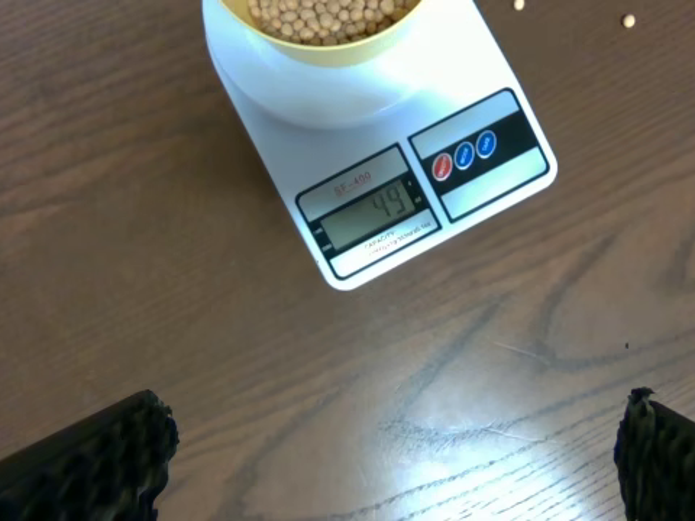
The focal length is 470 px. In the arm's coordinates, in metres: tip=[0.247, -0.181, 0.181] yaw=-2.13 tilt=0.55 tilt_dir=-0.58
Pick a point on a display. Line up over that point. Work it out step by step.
Display: at (385, 207)
Where the gripper would land: (394, 346)
Gap right in the image ≈ -0.006 m
Gap up in the image ≈ 0.080 m
Image right, in the arm's axes = (cos(yaw), sin(yaw)) = (cos(-2.13), sin(-2.13)) = (-0.531, -0.848)
Image up, in the arm's axes = (-sin(yaw), cos(yaw)) = (0.848, -0.531)
Move = gap right * image right + gap up * image up = -0.006 * (-0.531, -0.848) + 0.080 * (0.848, -0.531) = (0.071, -0.037) m
Target = tip + move = (0.247, -0.181) + (0.071, -0.037) = (0.318, -0.218) m
Distance to move = sqrt(0.071^2 + (-0.037)^2) = 0.080 m
Lined up to begin with (within 0.02 m)? 0.080 >= 0.02, so no
